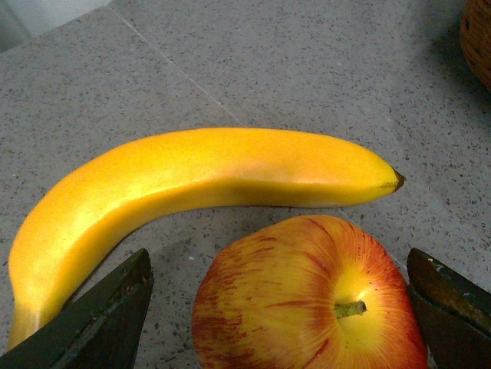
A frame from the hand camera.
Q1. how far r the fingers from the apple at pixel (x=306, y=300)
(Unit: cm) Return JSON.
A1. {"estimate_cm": 2.6}

